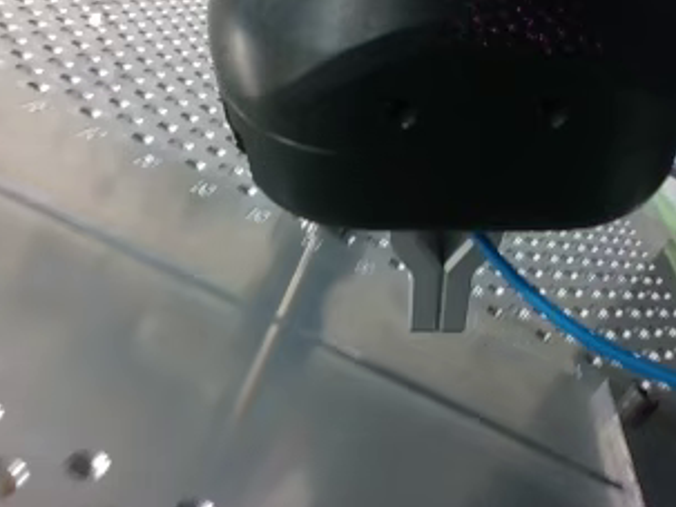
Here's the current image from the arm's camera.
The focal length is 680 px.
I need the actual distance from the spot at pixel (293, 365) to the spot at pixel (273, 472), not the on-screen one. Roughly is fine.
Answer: 0.04 m
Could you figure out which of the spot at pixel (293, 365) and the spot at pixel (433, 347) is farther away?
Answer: the spot at pixel (433, 347)
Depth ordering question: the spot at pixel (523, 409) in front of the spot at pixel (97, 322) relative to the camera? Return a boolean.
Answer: false
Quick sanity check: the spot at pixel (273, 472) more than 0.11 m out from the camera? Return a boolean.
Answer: true
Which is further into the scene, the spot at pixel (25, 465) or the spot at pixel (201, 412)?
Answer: the spot at pixel (201, 412)
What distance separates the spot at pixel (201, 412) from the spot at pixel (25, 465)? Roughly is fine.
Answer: 0.04 m
